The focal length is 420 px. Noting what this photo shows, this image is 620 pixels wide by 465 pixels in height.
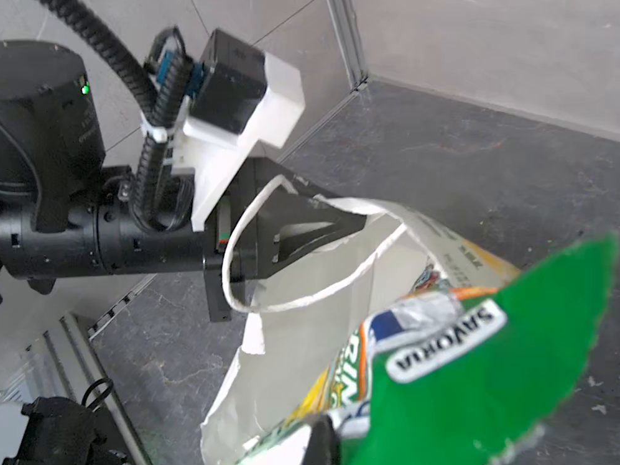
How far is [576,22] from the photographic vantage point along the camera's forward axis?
0.53 m

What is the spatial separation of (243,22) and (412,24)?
0.31m

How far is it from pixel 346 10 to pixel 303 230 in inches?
28.38

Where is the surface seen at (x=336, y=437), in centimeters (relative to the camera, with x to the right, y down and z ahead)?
(0.6, 3.8, 8.6)

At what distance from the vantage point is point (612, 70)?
1.765ft

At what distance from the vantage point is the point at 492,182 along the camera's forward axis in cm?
59.8

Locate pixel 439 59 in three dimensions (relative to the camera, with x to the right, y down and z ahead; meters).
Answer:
(0.247, -0.307, 0.754)

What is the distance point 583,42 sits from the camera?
54.3 cm

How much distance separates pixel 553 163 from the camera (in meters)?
0.58

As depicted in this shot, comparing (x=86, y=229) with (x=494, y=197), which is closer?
(x=86, y=229)

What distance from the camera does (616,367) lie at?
40.6cm

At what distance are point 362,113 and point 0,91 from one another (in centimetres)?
70.3

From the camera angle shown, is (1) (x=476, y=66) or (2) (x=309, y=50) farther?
(2) (x=309, y=50)

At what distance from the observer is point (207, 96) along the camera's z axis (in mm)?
176

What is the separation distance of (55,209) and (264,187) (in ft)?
0.35

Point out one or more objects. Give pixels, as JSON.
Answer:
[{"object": "cord handle", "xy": [308, 301]}]

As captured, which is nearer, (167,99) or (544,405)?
(544,405)

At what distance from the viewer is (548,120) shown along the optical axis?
0.63 meters
